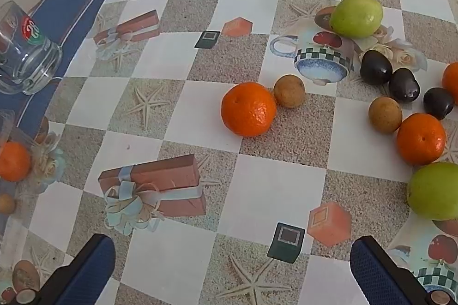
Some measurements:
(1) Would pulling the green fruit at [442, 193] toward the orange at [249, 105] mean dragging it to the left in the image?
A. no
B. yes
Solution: B.
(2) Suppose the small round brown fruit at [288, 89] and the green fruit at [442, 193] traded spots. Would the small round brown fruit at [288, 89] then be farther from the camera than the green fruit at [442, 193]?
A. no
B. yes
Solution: A.
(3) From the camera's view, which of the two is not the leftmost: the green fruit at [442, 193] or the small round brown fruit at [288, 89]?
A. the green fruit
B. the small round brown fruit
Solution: A.
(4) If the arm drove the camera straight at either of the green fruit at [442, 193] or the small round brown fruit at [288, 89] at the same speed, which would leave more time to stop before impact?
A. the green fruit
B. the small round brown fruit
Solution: B.
